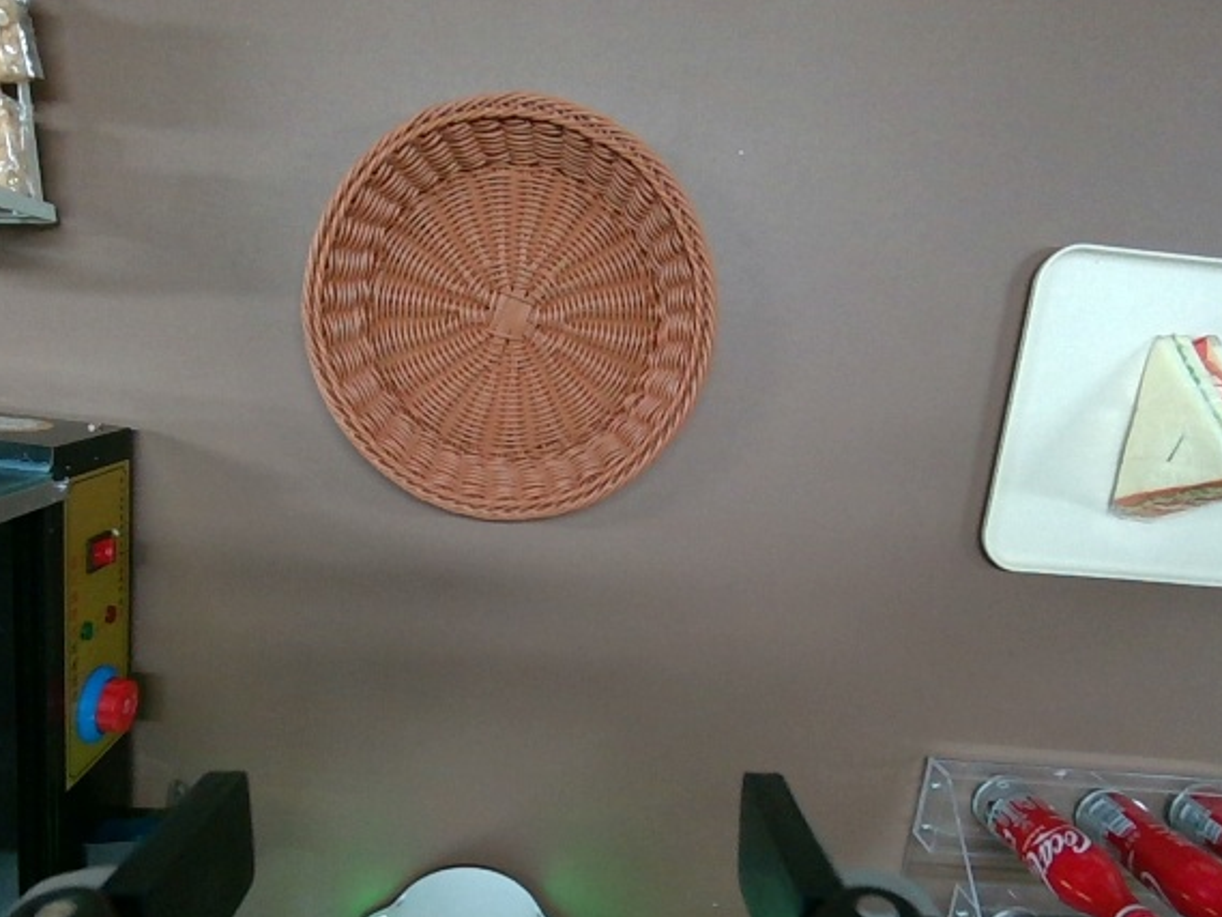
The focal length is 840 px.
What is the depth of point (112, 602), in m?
0.64
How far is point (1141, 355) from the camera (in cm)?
67.2
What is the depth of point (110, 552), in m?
0.62
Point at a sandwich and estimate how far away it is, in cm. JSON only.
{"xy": [1182, 430], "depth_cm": 64.1}
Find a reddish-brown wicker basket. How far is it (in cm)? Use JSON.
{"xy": [510, 308], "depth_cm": 63.0}
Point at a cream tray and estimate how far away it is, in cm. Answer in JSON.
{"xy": [1085, 404], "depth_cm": 67.9}
